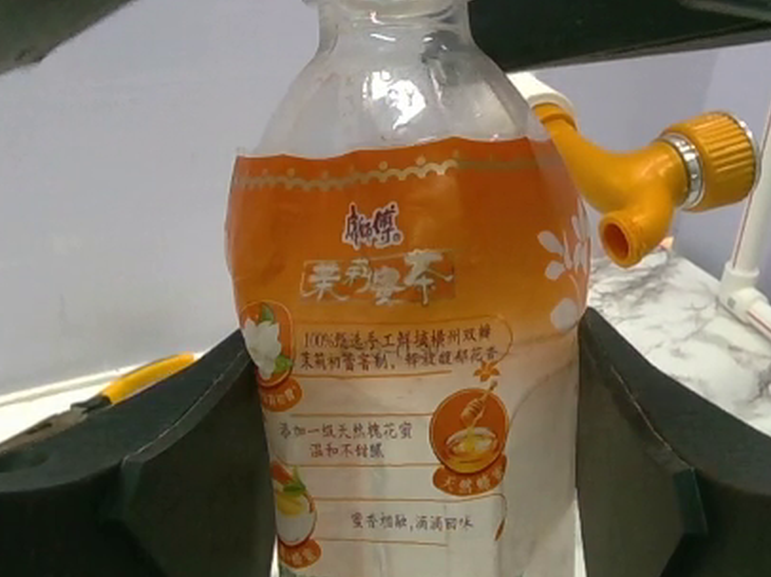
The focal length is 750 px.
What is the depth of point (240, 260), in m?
0.114
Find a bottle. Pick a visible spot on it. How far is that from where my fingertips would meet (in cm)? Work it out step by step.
Where the fingertips would meet: at (432, 325), depth ≈ 14.9 cm
Bottle: at (411, 241), depth ≈ 10.3 cm
Ahead = object depth - fingertip depth = 10.3 - 14.9 = -4.6 cm
Right of the fingertips ≈ -0.1 cm
Down from the fingertips ≈ -1.7 cm
Distance = √(ahead² + right² + down²) = √((-4.6)² + (-0.1)² + (-1.7)²) = 4.9 cm
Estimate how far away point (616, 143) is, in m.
0.812
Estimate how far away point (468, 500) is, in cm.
10.8
